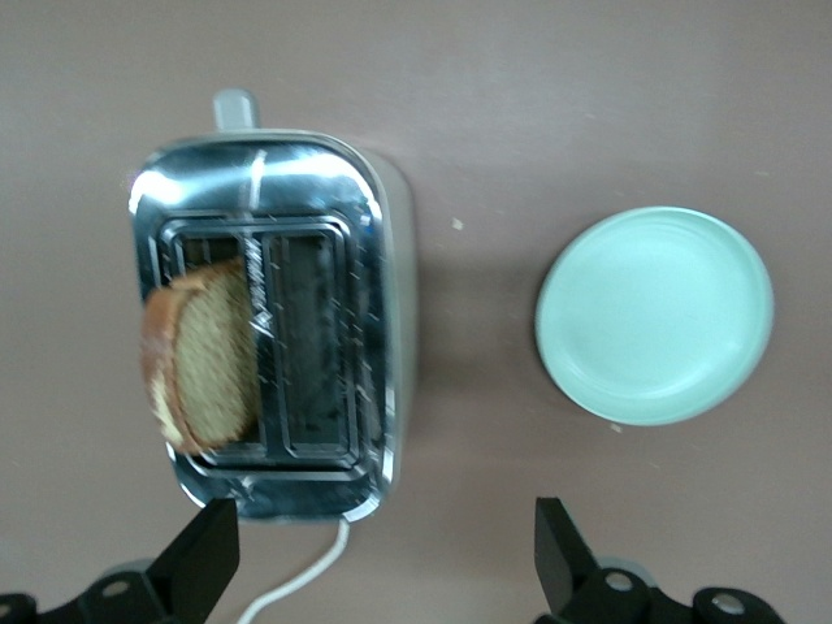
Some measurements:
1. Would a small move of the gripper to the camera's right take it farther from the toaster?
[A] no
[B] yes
[B] yes
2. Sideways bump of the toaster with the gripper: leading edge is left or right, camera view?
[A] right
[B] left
[B] left
